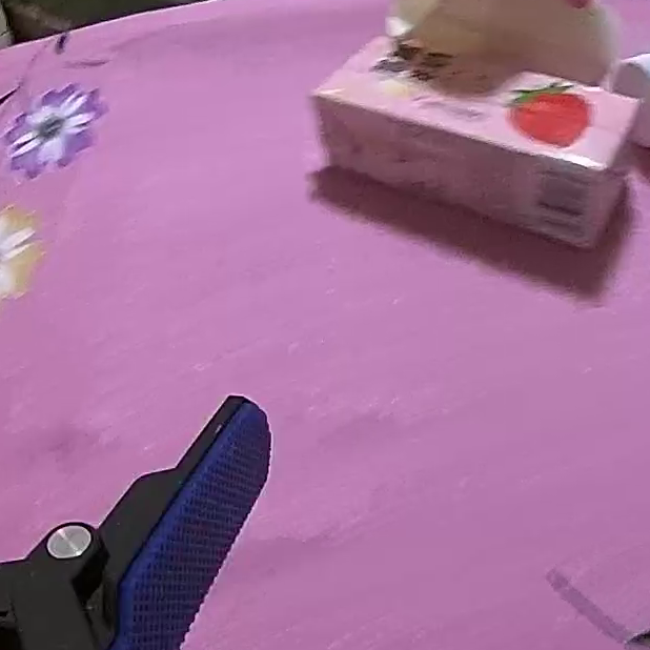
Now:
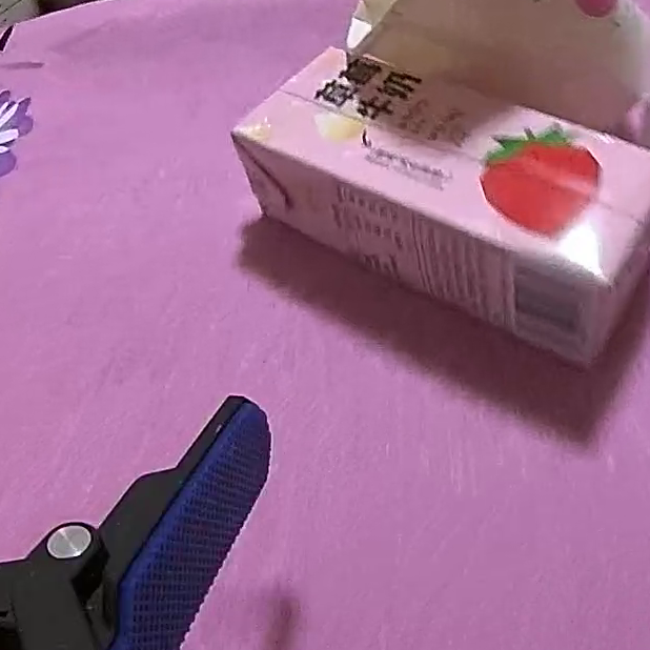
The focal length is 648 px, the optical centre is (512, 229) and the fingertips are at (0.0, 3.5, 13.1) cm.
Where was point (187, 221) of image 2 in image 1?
[260, 175]
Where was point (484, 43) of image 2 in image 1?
[502, 29]
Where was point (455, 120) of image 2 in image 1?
[483, 80]
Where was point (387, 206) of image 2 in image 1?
[441, 136]
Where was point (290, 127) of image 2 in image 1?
[359, 90]
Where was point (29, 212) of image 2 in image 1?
[111, 178]
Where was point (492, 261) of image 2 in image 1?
[520, 167]
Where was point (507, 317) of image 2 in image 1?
[528, 213]
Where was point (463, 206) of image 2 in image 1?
[497, 132]
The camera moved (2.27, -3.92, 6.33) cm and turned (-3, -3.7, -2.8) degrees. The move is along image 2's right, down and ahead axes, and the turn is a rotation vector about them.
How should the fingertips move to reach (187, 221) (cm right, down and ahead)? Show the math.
In image 1: (260, 175)
Lens distortion: too large to triangulate
Depth by eye: about 19.9 cm
Right of the camera: about -11.0 cm
Down from the camera: about -0.3 cm
Offset = (right, down, depth) - fingertips = (-11.0, -0.3, 19.9) - (0.0, 3.5, 13.1) = (-11.0, -3.8, 6.8) cm
Is that point where the fingertips would close? no
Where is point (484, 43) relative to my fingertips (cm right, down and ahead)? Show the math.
In image 1: (502, 29)
Lens distortion: small
Corrected for the turn = (502, 29) rotated by (3, 3.7, 2.8) degrees = (555, -8)
Shift in x = 555 - 484 = 71 px
Pixels from centre = 555 - 512 = 43 px
Depth = (focal length * move right - pixels from centre * move ahead) / shift = (648 * 2.27 - 43 * 6.33) / 71 = (1470.96 - 272.19) / 71 = 1198.77 / 71 = 16.9 cm
Right of the camera: about -0.8 cm
Down from the camera: about -5.0 cm
Offset = (right, down, depth) - fingertips = (-0.8, -5.0, 16.9) - (0.0, 3.5, 13.1) = (-0.8, -8.5, 3.8) cm
Is that point where the fingertips would close? no
